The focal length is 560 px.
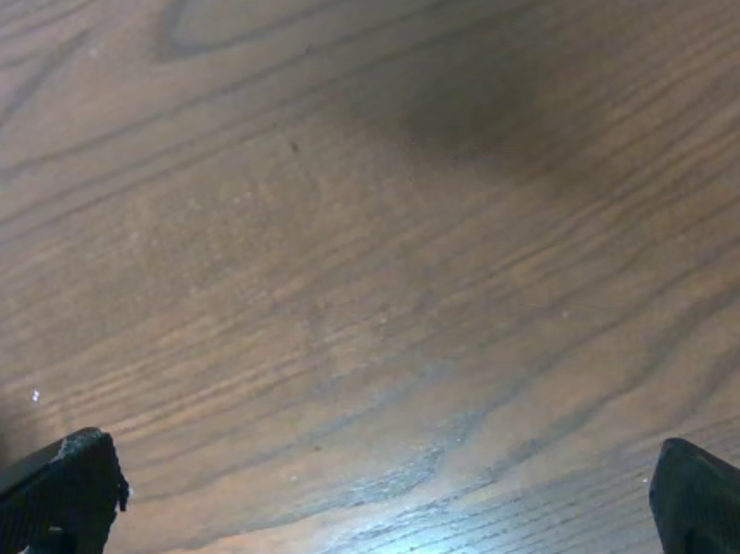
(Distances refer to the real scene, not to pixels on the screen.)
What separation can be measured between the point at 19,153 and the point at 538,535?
12.50 inches

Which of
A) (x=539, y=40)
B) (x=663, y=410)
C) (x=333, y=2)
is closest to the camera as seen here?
(x=663, y=410)

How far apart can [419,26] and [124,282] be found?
18.8cm

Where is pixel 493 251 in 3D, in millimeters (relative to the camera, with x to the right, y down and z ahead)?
(53, -11, 240)

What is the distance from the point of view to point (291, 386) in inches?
10.07

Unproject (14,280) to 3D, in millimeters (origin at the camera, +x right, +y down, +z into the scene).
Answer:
(-186, 2, 293)

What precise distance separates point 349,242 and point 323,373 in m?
0.060

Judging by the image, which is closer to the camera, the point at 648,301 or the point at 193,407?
the point at 648,301

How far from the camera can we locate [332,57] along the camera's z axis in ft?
0.862

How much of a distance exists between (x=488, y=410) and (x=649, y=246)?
95 mm

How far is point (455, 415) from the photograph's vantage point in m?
0.239

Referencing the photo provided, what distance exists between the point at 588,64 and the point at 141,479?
0.280 meters

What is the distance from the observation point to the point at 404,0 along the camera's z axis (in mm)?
257

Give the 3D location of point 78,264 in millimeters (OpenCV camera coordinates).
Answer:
(-149, -6, 285)

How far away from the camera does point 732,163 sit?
0.221 m

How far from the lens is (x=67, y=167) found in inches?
11.44

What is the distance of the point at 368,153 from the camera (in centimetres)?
25.6

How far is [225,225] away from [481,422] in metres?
0.149

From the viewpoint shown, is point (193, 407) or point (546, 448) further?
point (193, 407)

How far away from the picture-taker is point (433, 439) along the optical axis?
240mm

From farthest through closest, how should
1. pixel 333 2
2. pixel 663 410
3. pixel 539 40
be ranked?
pixel 333 2, pixel 539 40, pixel 663 410

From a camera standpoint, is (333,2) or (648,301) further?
(333,2)

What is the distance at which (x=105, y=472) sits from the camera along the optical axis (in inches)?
3.64
